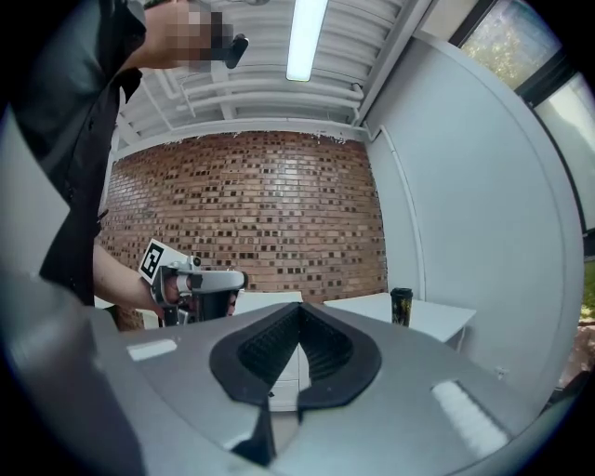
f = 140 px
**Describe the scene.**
A wide fisheye view shows a room with a brick back wall, a plain white side wall and white pipes across the ceiling. A person in dark clothing stands on the left holding a device with a black-and-white marker near it. Dark gripper jaws are in the foreground, and a dark patterned cup stands on a white table behind them.

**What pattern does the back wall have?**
Brown brickwork with scattered dark bricks

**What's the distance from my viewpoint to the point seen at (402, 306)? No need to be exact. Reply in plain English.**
Looking through the camera, the point seen at (402, 306) is about 42 centimetres away.

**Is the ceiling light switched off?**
No, the ceiling light is on.

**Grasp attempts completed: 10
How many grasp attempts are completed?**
10 grasp attempts

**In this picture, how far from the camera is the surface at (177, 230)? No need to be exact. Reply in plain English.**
Looking through the camera, the surface at (177, 230) is about 103 centimetres away.

